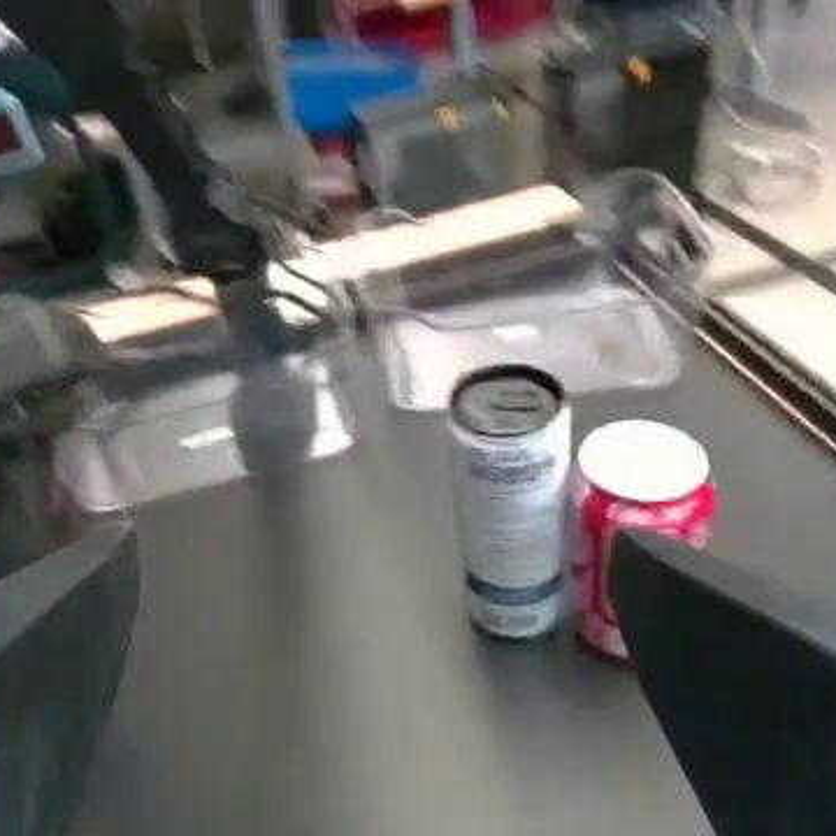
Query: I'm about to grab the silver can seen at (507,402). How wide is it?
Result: 52 millimetres
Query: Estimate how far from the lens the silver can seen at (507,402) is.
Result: 358 millimetres
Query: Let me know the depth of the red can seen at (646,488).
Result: 343 millimetres
